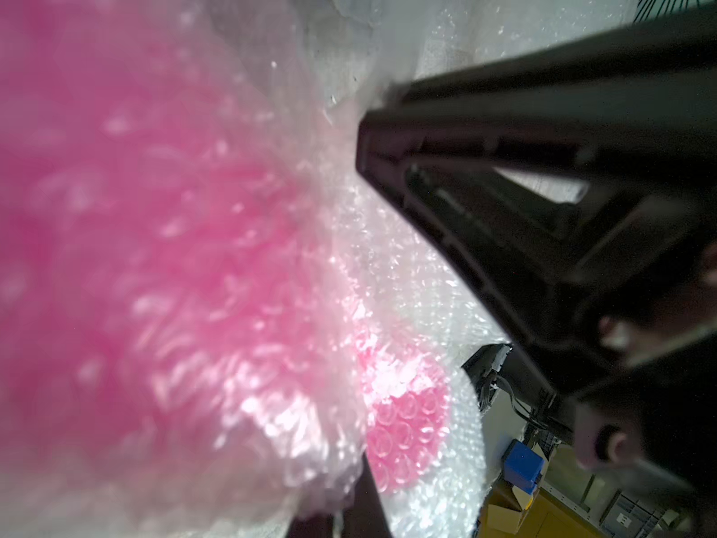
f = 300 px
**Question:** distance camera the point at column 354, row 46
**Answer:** Approximately 138 mm.

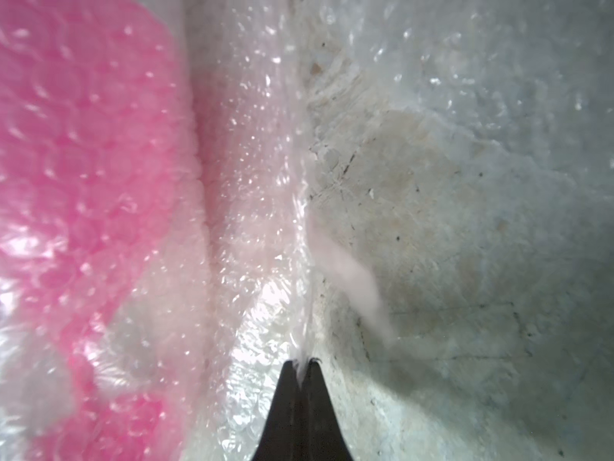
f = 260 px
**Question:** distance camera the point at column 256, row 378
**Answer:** Approximately 114 mm.

